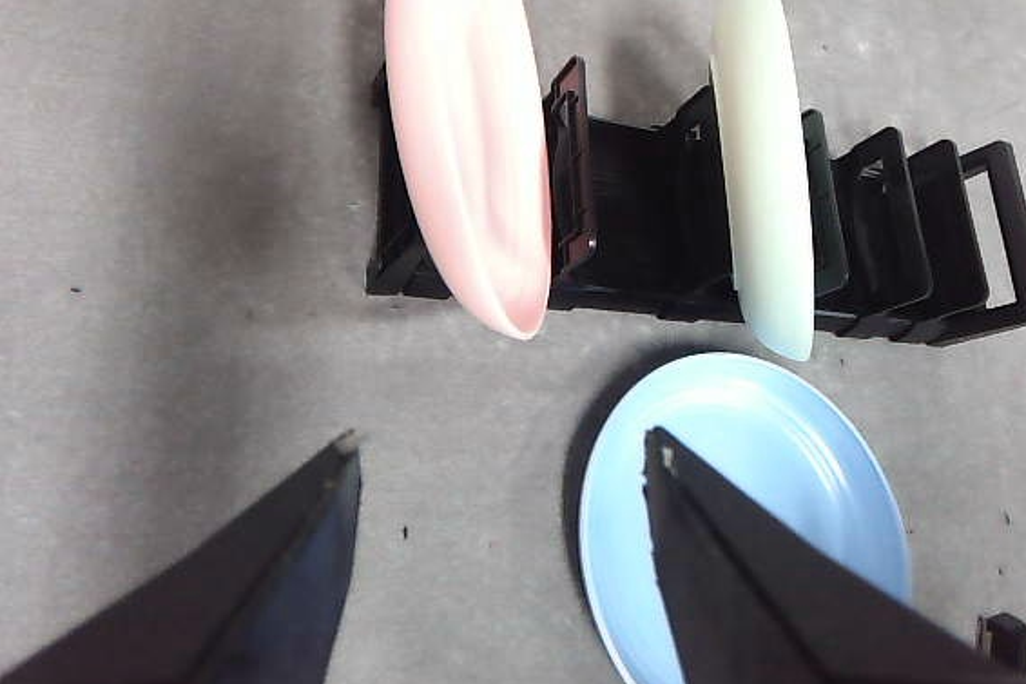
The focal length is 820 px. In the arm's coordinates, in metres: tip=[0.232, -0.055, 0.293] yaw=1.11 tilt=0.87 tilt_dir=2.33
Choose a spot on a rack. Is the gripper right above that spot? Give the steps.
Rack: at (637, 211)
Going straight down, the gripper lands at: (264, 583)
Error right in the picture ~ 0.180 m
Error up in the picture ~ 0.201 m
Picture right, in the arm's axes = (cos(yaw), sin(yaw)) = (cos(1.11), sin(1.11)) = (0.445, 0.896)
Picture up, in the arm's axes = (-sin(yaw), cos(yaw)) = (-0.896, 0.445)
Move = error right * picture right + error up * picture up = 0.180 * (0.445, 0.896) + 0.201 * (-0.896, 0.445) = (-0.100, 0.251) m
New position = tip + move = (0.232, -0.055) + (-0.100, 0.251) = (0.132, 0.196) m
Length of the move = sqrt((-0.100)**2 + 0.251**2) = 0.270 m
Lined up (within 0.02 m)? 0.270 >= 0.02, so no
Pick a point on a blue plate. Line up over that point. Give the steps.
Blue plate: at (764, 478)
Going straight down, the gripper lands at: (264, 583)
Error right in the picture ~ 0.260 m
Error up in the picture ~ 0.060 m
Picture right, in the arm's axes = (cos(yaw), sin(yaw)) = (cos(1.11), sin(1.11)) = (0.445, 0.896)
Picture up, in the arm's axes = (-sin(yaw), cos(yaw)) = (-0.896, 0.445)
Move = error right * picture right + error up * picture up = 0.260 * (0.445, 0.896) + 0.060 * (-0.896, 0.445) = (0.062, 0.260) m
New position = tip + move = (0.232, -0.055) + (0.062, 0.260) = (0.294, 0.205) m
Length of the move = sqrt(0.062**2 + 0.260**2) = 0.267 m
Lined up to begin with (within 0.02 m)? 0.267 >= 0.02, so no
